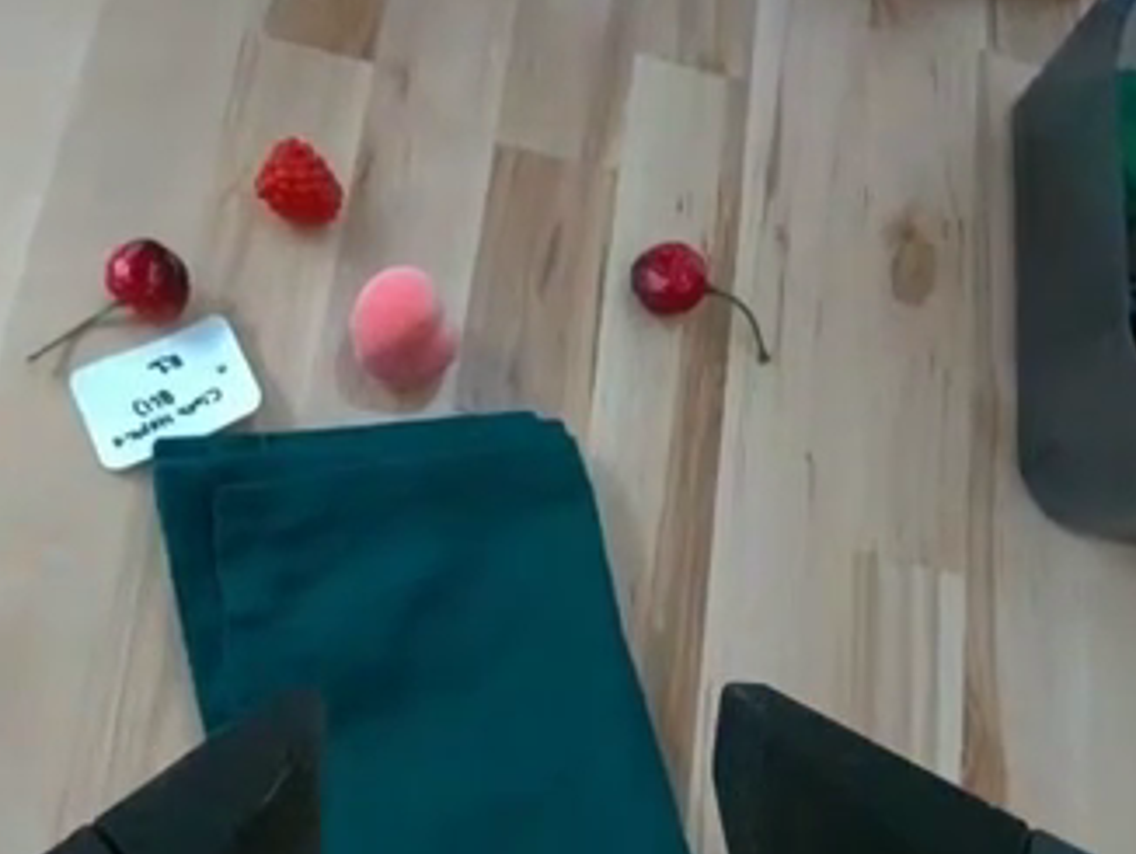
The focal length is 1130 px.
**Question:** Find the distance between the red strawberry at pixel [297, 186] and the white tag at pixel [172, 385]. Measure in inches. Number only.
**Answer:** 2.8

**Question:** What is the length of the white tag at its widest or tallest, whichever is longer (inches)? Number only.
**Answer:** 1.9

